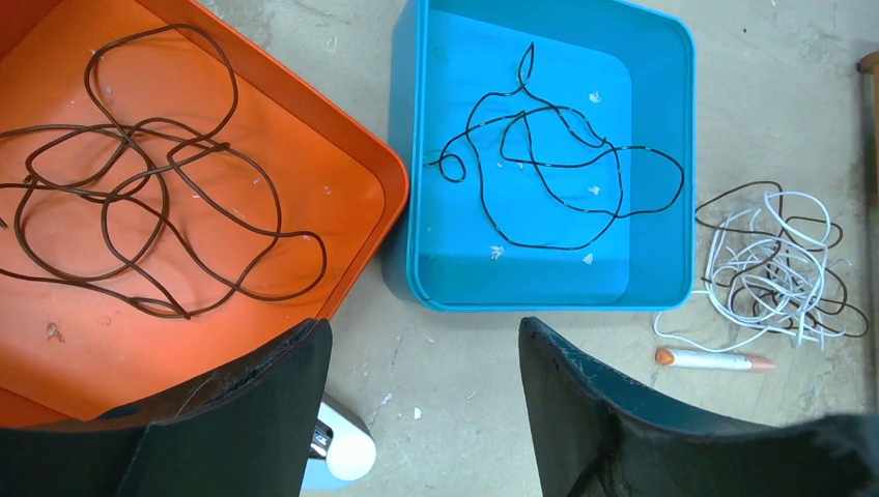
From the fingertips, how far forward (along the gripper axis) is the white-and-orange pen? 87 mm
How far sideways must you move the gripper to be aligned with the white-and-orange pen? 186 mm to the right
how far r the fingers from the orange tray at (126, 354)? 167 mm
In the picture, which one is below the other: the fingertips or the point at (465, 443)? The point at (465, 443)
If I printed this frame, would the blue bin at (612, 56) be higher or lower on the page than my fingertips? Higher
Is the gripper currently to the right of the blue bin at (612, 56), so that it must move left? No
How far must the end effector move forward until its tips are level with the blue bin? 246 mm
